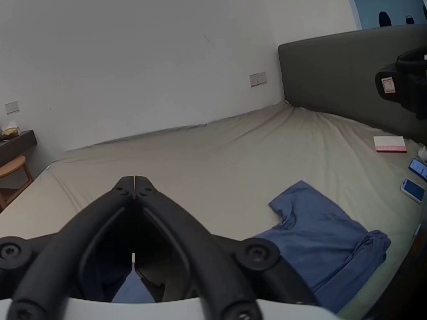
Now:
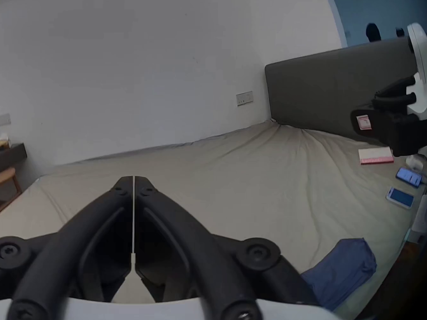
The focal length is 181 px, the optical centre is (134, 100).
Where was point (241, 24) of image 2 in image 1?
[252, 3]
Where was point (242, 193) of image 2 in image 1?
[260, 177]
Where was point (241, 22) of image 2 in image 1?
[253, 0]
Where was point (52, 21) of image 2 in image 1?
[56, 5]
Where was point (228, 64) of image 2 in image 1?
[240, 43]
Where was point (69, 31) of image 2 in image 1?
[74, 14]
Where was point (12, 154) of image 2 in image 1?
[21, 142]
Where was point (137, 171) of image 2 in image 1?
[150, 155]
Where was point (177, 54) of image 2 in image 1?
[188, 33]
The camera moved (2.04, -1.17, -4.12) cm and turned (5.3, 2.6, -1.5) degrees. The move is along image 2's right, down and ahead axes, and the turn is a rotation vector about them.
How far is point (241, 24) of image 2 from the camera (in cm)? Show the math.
Match in image 1: (252, 3)
Lens distortion: too large to triangulate
Estimated depth ≈ 136.6 cm
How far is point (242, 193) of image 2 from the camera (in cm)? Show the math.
Match in image 1: (260, 177)
Lens distortion: too large to triangulate
Estimated depth ≈ 58.5 cm
